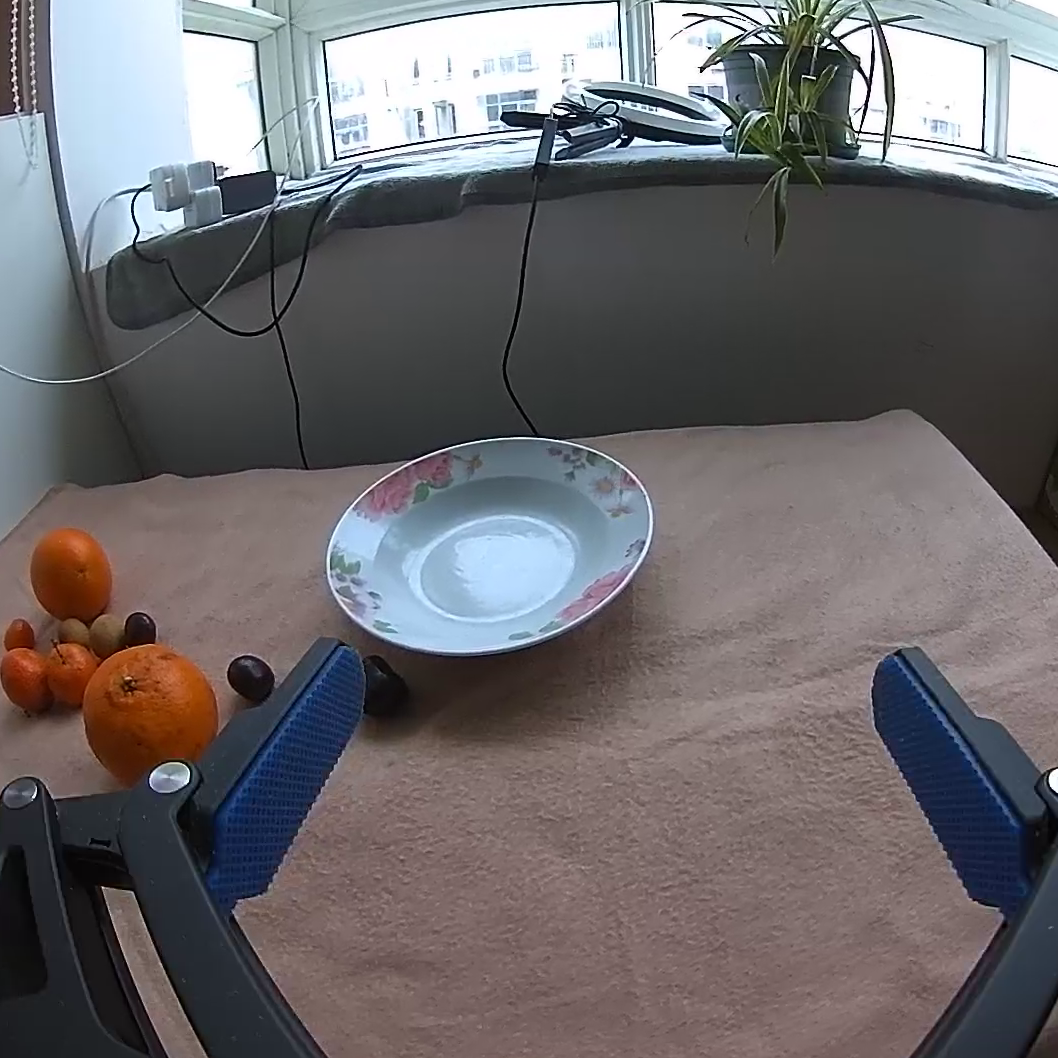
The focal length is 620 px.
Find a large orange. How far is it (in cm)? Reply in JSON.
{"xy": [146, 701], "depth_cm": 19.4}
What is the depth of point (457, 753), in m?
0.238
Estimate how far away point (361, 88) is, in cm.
105.3
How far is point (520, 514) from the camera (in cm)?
37.2
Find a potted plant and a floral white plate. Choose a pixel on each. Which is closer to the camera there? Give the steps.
Potted plant: at (790, 60), depth ≈ 40.2 cm
Floral white plate: at (485, 548), depth ≈ 35.1 cm
Comparison: 35.1 < 40.2
Answer: floral white plate
